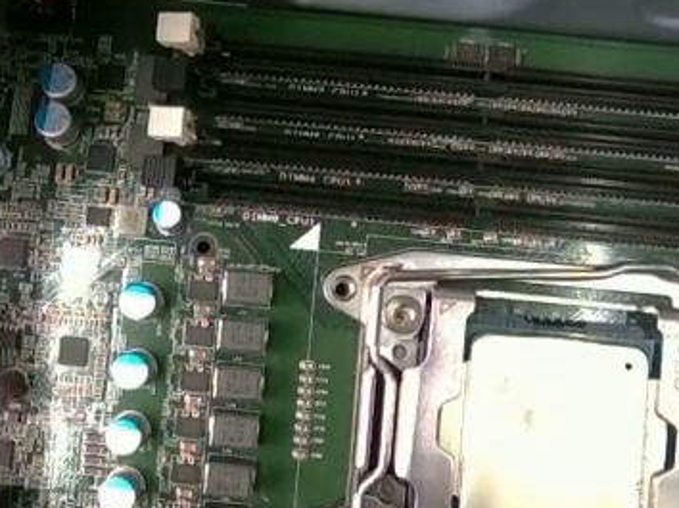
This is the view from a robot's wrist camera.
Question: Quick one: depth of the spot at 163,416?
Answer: 16.5cm.

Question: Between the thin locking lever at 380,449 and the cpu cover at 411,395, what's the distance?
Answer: 1.3cm.

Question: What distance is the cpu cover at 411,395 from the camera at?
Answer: 16.6cm.

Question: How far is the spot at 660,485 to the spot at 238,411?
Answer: 9.1cm.

